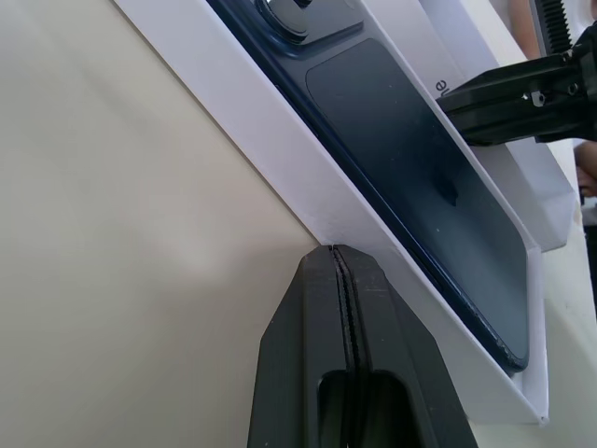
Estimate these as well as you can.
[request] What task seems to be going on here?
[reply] Boxing or unboxing a phone
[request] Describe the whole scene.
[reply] A dark blue phone lies face down in an open white box, with its camera area near the top of the view. A black gripper finger is next to the box in the foreground, and another black gripper reaches in from the right by a second white box piece. Part of a person's skin can be seen blurred at the right edge.
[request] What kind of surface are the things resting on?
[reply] They are on a smooth, plain, cream-coloured surface.
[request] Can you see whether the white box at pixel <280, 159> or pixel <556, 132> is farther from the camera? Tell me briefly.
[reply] My answer is pixel <556, 132>.
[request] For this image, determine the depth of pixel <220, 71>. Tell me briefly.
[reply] The camera is 9.2 cm from pixel <220, 71>.
